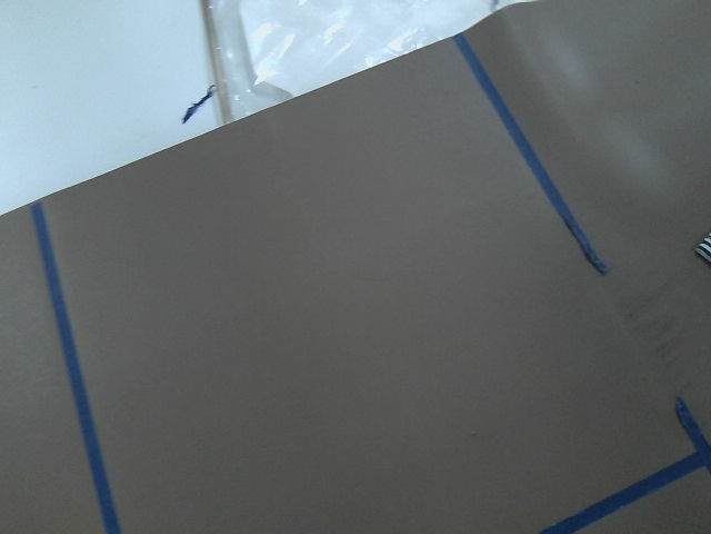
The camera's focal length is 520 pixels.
The spot at pixel (376, 328) has a depth from the camera of 15.6 inches.
The spot at pixel (83, 417) has a depth from the camera of 15.2 inches.
The spot at pixel (337, 511) has a depth from the camera of 14.1 inches.
The spot at pixel (71, 338) has a depth from the camera of 16.0 inches.
